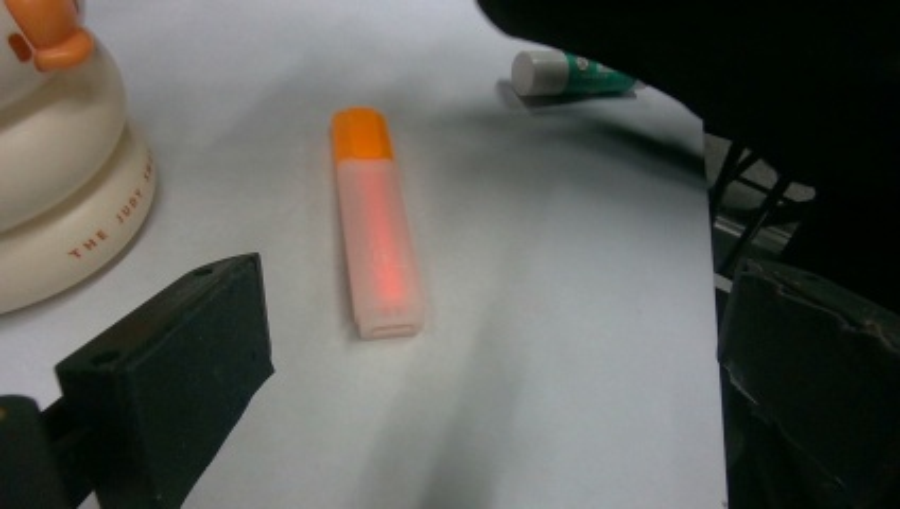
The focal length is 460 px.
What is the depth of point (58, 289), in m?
0.147
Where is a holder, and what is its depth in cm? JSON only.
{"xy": [62, 181], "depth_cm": 12.9}
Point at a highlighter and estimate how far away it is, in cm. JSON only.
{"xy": [378, 227], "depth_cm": 18.1}
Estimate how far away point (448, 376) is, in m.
0.168
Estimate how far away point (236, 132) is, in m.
0.218
